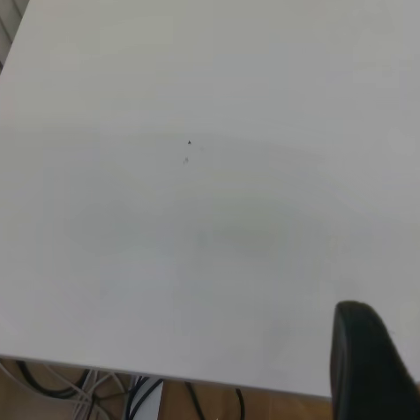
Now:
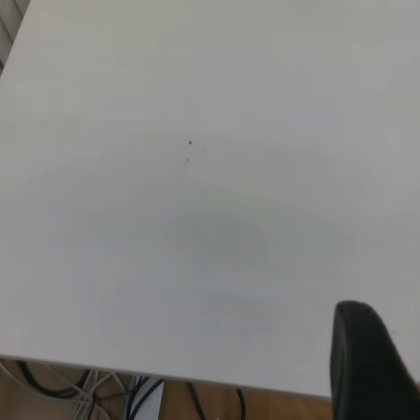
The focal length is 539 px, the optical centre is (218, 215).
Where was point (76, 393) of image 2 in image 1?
[75, 393]
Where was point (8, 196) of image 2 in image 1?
[6, 196]
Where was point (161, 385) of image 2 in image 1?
[161, 385]
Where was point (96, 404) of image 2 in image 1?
[95, 404]
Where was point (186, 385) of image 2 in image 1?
[185, 385]
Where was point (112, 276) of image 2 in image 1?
[111, 276]
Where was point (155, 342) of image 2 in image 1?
[154, 342]
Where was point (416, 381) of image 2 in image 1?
[416, 381]
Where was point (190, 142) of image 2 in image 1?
[189, 142]
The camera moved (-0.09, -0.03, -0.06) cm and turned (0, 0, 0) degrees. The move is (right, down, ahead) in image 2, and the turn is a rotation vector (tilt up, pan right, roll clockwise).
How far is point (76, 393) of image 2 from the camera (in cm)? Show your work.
In image 1: (75, 393)
Lens distortion: small
Corrected for the turn = (75, 393) rotated by (0, 0, 0) degrees = (75, 393)
Disparity in x = 75 - 76 = -1 px, too small to triangulate
Estimated depth ≈ 141.2 cm
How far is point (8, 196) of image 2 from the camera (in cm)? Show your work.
In image 1: (6, 196)
Lens distortion: small
Corrected for the turn = (6, 196) rotated by (0, 0, 0) degrees = (6, 196)
Disparity in x = 6 - 8 = -2 px, too small to triangulate
Estimated depth ≈ 52.7 cm
